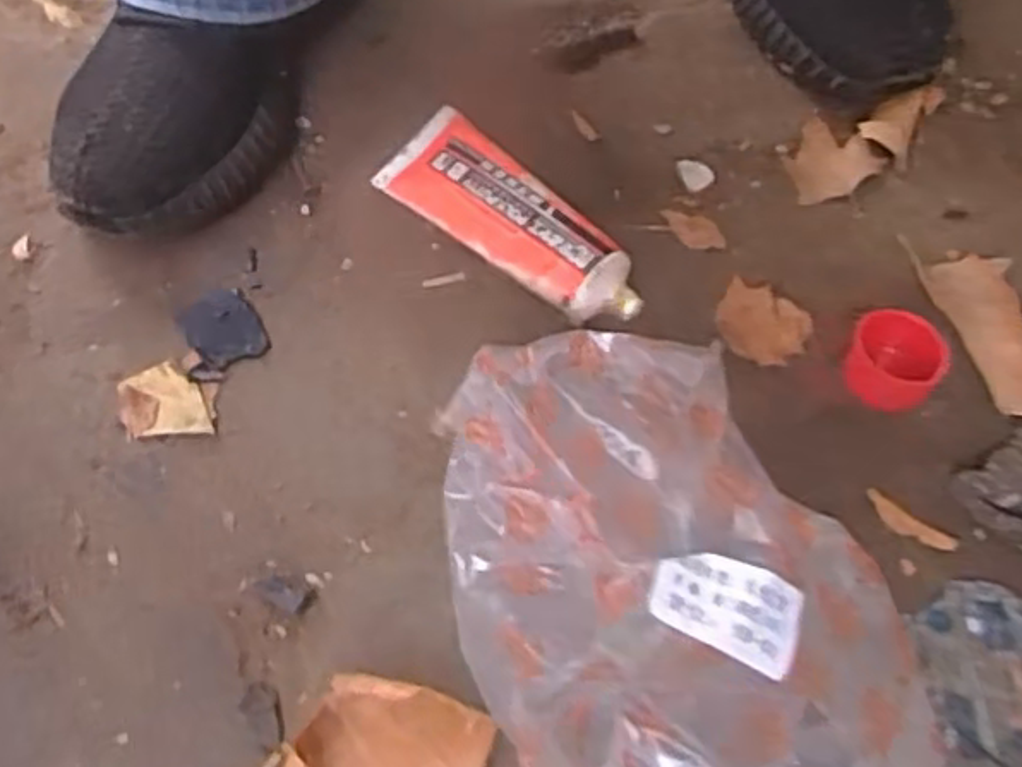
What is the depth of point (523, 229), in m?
0.455
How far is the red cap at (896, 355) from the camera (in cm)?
43.2
